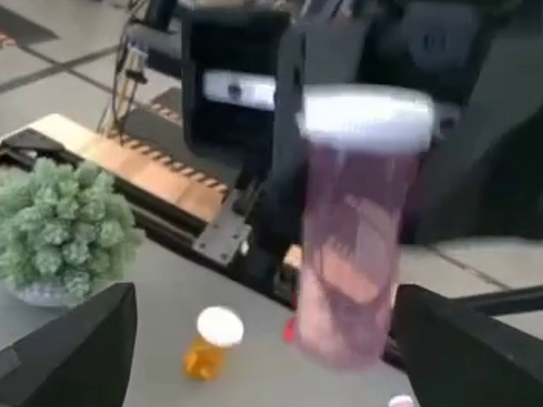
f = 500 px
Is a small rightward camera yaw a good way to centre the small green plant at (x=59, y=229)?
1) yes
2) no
2
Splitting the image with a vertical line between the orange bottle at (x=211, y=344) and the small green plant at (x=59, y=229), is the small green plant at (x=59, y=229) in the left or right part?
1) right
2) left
2
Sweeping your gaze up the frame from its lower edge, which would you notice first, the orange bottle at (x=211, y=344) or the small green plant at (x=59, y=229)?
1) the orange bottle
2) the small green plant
1
